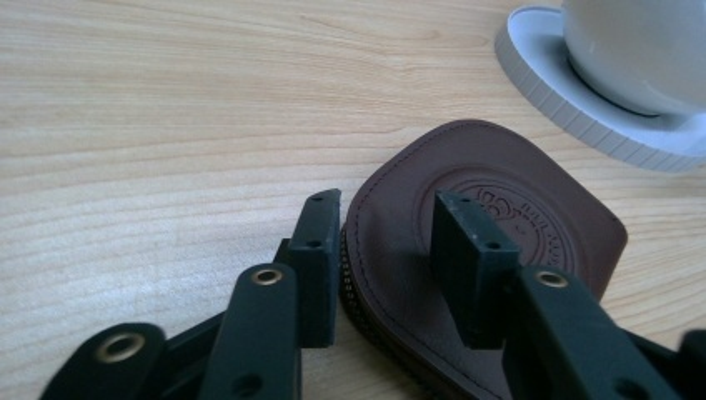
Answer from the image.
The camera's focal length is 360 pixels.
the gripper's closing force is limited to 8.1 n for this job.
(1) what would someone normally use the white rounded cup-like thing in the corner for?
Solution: it looks like a cup or bowl, so it would normally be used to hold a drink or food.
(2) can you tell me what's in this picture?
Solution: a dark gripper is reaching over a brown leather-look item with a stamped emblem on a light wood table, with a white rounded vessel on a pale ridged base in the top right corner.
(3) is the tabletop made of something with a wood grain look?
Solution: yes, the surface has a light wood grain pattern.
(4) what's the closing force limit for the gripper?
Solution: the closing force limit is 8.1 n.
(5) distance camera the white stand at (568, 92)
No need to be exact.
Solution: roughly 22 cm
